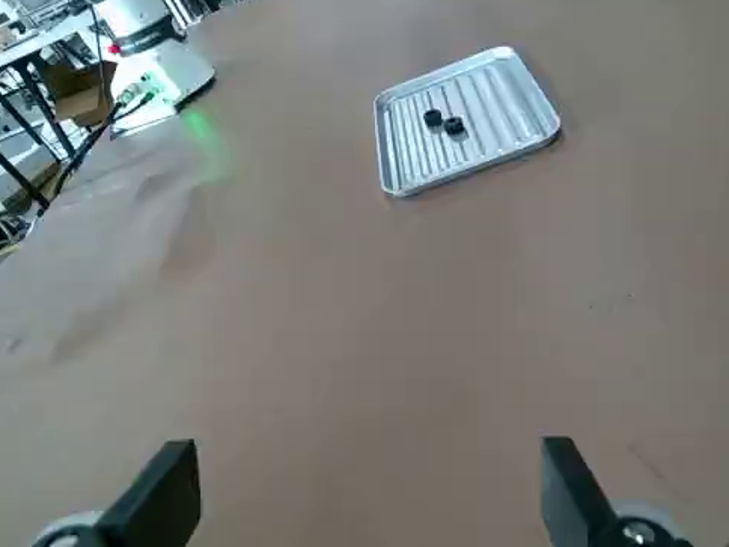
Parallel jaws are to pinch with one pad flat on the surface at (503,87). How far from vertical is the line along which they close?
2 degrees.
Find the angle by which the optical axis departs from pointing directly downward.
52 degrees.
